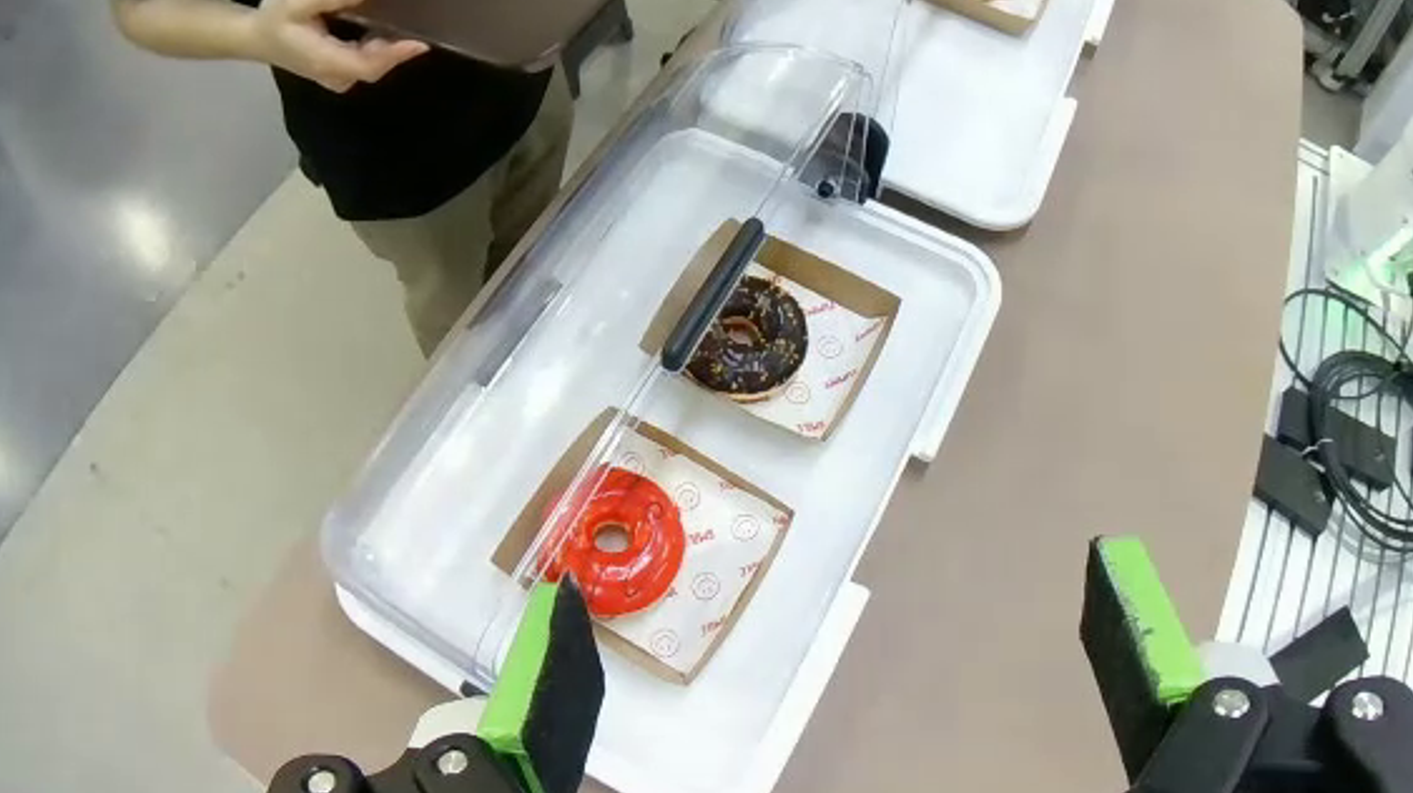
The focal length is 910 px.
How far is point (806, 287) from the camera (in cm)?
70.9
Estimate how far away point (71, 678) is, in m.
1.225
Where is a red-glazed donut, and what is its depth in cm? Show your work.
Position in the image: (621, 583)
Opposite edges: (571, 526), (678, 570)
Size in pixels = sqrt((678 - 571)^2 + (570 - 526)^2) = 116 px
Actual size ≈ 7.4 cm
Depth = focal length * actual size / size in pixels = 910 * 7.4 / 116 = 58.1 cm
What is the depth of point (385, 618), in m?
0.535
